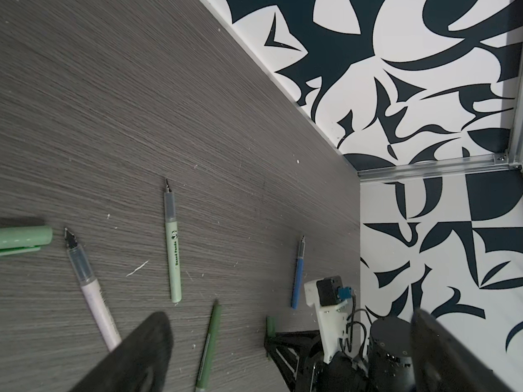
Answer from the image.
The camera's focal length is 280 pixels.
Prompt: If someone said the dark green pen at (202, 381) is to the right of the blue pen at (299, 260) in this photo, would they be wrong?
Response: Yes

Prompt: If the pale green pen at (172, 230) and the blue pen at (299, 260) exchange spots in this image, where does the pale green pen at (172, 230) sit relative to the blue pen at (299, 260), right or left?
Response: Right

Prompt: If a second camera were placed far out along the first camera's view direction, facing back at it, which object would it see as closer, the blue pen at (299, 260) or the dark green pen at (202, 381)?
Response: The blue pen

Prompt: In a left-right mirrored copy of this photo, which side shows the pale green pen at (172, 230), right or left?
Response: Right

